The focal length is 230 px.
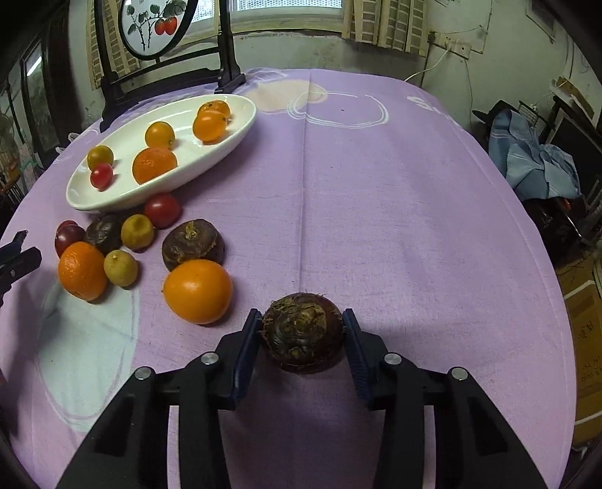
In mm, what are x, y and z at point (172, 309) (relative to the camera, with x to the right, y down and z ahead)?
(-71, 29, 110)

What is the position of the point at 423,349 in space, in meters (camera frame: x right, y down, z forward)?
(0.068, 0.052, 0.111)

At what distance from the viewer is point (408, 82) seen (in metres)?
0.730

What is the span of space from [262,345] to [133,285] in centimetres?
10.8

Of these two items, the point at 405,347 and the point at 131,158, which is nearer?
the point at 405,347

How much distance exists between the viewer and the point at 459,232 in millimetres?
158

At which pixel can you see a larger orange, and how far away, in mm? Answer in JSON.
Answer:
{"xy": [198, 291], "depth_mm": 105}

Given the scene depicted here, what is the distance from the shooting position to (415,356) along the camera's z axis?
0.109m

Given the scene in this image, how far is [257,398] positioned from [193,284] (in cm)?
6.7

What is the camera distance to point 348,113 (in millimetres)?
269

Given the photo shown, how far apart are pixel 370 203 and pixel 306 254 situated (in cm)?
7.0

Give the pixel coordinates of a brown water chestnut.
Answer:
[303, 332]

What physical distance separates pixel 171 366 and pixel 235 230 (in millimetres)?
102

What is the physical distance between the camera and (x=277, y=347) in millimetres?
104

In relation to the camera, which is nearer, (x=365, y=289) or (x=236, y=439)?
(x=236, y=439)

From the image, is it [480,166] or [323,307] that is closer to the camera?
[323,307]

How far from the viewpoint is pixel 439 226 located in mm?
161

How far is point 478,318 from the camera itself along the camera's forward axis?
4.62 inches

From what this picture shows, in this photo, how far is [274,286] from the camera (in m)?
0.138
